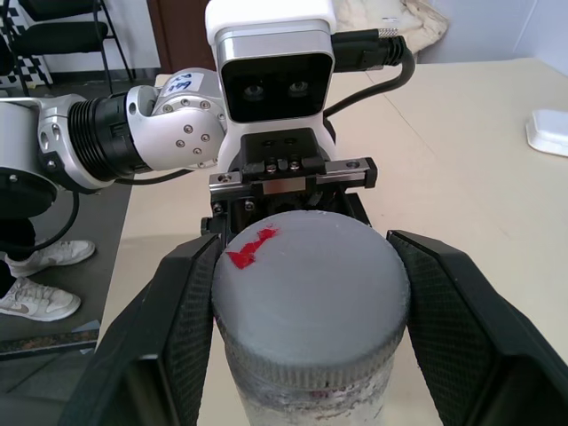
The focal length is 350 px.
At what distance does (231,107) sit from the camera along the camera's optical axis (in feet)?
0.47

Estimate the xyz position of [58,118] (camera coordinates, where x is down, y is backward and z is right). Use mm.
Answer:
(-60, -224, -139)

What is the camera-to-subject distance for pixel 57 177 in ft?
0.78

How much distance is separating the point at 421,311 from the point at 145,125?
7.79 inches

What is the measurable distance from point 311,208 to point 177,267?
8.8cm

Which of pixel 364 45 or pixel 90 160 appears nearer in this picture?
pixel 364 45

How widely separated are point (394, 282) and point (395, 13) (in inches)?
47.48

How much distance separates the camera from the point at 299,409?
80 millimetres

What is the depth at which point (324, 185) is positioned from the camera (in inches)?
5.76

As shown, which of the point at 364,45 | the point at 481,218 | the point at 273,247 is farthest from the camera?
the point at 481,218

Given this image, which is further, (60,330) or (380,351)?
(60,330)

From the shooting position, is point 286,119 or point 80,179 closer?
point 286,119

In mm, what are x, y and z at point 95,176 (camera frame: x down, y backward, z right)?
(-25, -245, -125)

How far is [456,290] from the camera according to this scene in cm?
6.6

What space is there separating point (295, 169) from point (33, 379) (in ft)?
3.77

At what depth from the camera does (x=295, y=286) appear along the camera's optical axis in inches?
3.28

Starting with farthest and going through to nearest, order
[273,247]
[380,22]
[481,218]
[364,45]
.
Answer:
[380,22]
[481,218]
[364,45]
[273,247]

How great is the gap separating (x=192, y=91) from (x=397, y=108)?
42.0cm

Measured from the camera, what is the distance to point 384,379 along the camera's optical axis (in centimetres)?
8.8

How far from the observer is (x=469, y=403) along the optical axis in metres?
0.06

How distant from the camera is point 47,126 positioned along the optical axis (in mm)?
225

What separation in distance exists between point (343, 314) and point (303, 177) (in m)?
0.07

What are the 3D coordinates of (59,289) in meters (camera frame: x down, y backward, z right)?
(0.240, -1.075, -0.663)
